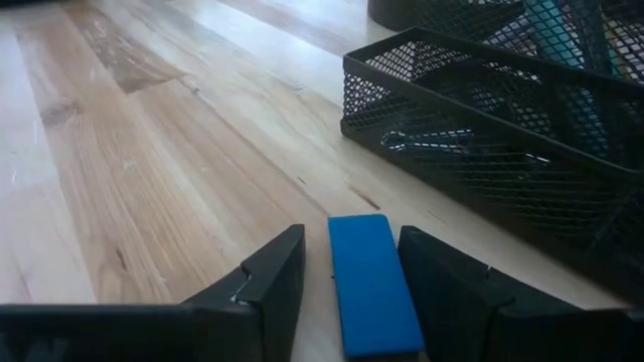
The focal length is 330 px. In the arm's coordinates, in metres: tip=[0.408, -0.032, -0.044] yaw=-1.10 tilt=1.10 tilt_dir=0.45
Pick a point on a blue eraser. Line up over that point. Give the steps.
Blue eraser: pixel (371, 282)
Where the gripper would land: (354, 238)
Offset right in the image ≈ 0.003 m
Offset up in the image ≈ -0.018 m
Image right, in the arm's axes = (cos(yaw), sin(yaw)) = (cos(-1.10), sin(-1.10)) = (0.454, -0.891)
Image up, in the arm's axes = (-sin(yaw), cos(yaw)) = (0.891, 0.454)
Move = offset right · image right + offset up · image up = 0.003 · (0.454, -0.891) + (-0.018) · (0.891, 0.454) = (-0.015, -0.011) m
Target = tip + move = (0.408, -0.032) + (-0.015, -0.011) = (0.393, -0.043) m
Length of the move = √((-0.015)² + (-0.011)²) = 0.019 m
Lined up before moving (within 0.02 m)? 0.019 < 0.02, so yes
